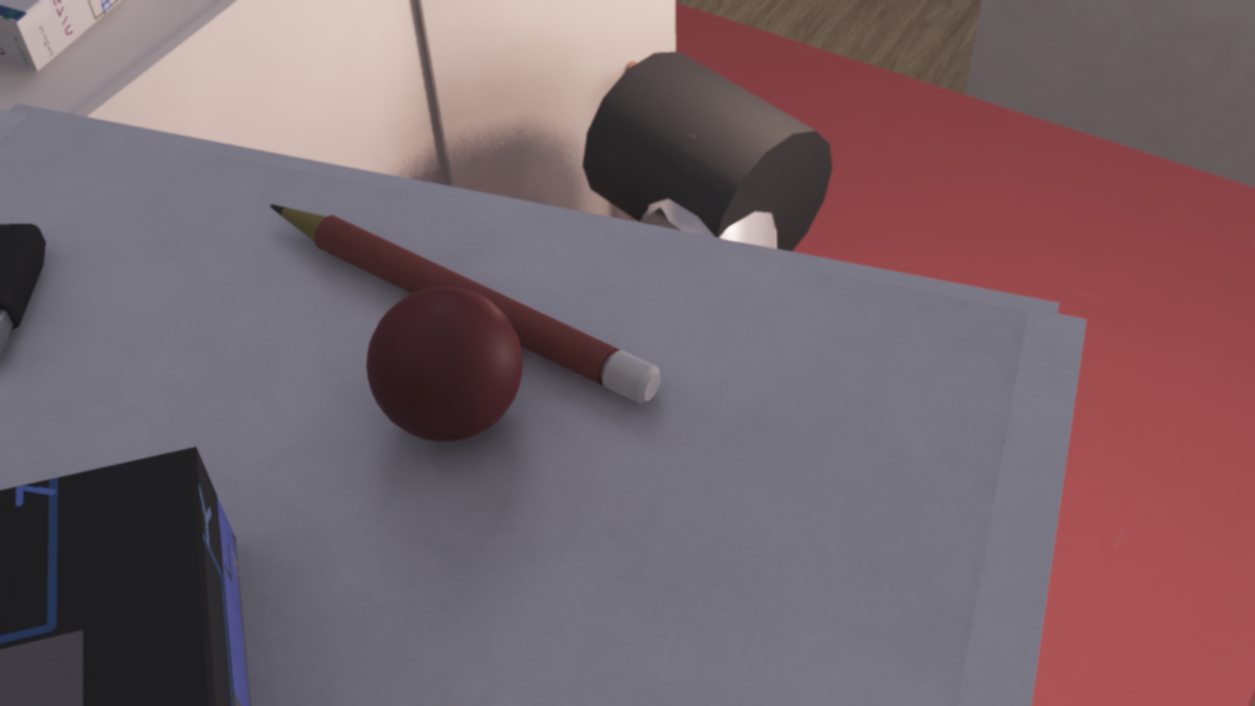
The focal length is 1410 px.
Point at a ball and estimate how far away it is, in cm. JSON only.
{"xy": [444, 364], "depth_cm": 23.7}
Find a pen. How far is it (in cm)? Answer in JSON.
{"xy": [524, 318], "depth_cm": 26.7}
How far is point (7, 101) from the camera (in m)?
0.620
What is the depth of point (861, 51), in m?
2.690
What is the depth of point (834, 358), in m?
0.267
